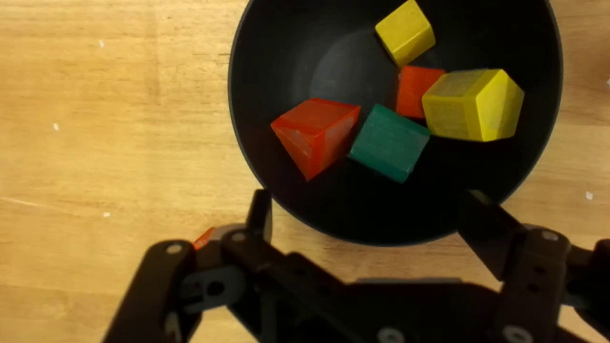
the large yellow block at 472,105/the smaller red block at 418,91 closer to camera: large yellow block
the green block at 390,143 breadth (millimetres): 40
